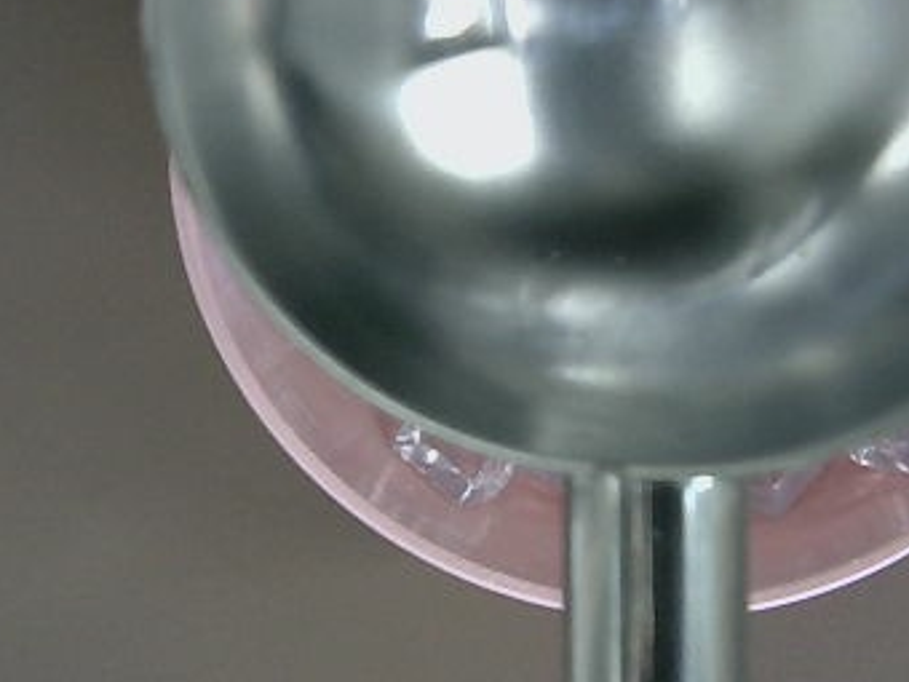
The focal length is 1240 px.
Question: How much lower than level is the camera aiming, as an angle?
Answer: 80°

